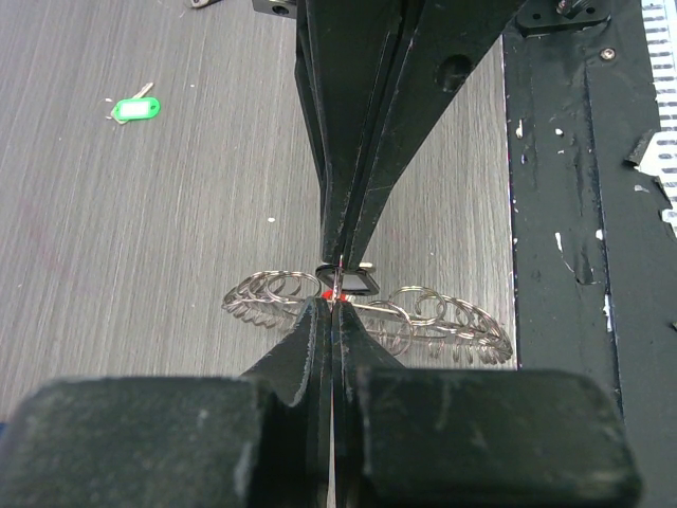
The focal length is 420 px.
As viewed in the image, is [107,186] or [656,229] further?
[107,186]

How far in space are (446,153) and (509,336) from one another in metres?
0.147

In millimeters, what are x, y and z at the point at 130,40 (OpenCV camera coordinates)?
(-223, -230, 438)

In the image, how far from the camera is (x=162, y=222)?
0.368 meters

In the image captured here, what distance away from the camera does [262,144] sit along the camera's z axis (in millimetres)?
368

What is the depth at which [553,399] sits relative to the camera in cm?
3.3

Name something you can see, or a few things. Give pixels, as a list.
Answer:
- red key (329, 292)
- keyring (423, 318)

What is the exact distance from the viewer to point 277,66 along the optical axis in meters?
0.388

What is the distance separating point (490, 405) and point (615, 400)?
0.292 metres

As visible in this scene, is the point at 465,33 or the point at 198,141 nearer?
the point at 465,33

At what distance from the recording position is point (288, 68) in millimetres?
385

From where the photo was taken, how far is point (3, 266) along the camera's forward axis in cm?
39.3

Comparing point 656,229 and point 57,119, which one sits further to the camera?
point 57,119

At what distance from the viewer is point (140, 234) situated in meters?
0.370

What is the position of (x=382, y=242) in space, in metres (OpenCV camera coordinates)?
(0.033, -0.010, 0.321)

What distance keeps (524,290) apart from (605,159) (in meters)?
0.115

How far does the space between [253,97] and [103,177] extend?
0.538 ft

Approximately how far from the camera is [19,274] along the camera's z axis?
38.6 cm
